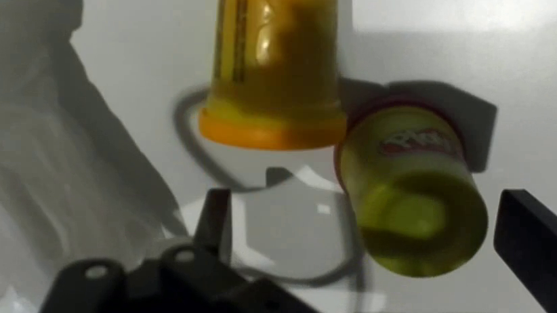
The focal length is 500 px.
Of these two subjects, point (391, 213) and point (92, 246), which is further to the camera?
point (92, 246)

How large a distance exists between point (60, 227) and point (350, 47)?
12.4 cm

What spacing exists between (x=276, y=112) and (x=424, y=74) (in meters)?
0.07

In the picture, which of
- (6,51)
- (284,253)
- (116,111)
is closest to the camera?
(6,51)

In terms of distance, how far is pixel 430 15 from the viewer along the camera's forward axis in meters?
0.18

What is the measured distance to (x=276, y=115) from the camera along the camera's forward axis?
14.7cm

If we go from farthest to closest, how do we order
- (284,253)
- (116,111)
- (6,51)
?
(284,253)
(116,111)
(6,51)

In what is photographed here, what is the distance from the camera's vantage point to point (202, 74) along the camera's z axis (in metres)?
0.20

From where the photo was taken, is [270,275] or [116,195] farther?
[270,275]

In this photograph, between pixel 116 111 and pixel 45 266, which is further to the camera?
pixel 116 111

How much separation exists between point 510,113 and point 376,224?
3.26 inches

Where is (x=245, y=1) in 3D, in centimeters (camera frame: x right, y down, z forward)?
(-0.9, -4.4, 14.1)

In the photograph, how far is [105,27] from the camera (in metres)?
0.19

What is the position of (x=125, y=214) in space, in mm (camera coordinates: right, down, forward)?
(-66, 25, 215)

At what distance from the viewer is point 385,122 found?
17.5 centimetres

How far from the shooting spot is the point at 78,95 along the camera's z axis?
0.21 metres

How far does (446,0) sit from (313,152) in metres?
0.08

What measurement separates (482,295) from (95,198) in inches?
6.97

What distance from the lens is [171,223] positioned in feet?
0.76

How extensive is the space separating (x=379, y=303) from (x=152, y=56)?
15.5cm

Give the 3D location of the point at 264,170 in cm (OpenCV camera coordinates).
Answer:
(-0.6, 0.6, 21.6)

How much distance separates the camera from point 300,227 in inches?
8.96

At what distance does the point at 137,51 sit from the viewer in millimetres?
198
